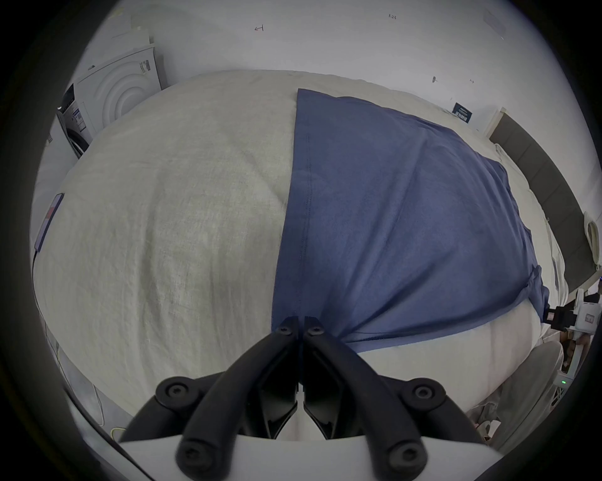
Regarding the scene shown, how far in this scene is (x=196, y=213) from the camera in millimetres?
147

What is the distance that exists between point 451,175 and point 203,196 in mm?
373

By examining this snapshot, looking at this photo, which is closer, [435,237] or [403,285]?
[403,285]

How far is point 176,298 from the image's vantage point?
0.112 meters

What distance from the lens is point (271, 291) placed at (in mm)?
124

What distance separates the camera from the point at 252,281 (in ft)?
0.413

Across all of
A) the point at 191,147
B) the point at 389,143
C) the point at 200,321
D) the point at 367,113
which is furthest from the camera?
the point at 367,113

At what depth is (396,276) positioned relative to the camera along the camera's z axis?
141mm

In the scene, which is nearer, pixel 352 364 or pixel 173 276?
pixel 352 364

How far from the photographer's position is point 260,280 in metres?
0.127

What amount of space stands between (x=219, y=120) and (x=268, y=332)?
314mm

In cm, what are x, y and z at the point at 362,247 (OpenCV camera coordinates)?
(5.2, 0.5, 14.7)

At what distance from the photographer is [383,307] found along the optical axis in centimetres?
13.2

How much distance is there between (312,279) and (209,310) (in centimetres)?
8.1

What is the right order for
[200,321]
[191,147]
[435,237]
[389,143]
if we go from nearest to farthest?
1. [200,321]
2. [435,237]
3. [191,147]
4. [389,143]

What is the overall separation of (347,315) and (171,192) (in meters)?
0.212

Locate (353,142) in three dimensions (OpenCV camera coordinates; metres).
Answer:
(0.074, -0.141, 0.221)

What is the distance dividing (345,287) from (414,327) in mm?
82

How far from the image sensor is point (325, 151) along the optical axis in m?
0.203

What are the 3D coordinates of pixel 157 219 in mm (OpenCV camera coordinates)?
(-145, -22, 140)

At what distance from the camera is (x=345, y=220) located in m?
0.156

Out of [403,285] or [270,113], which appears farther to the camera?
[270,113]

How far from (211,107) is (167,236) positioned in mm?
301
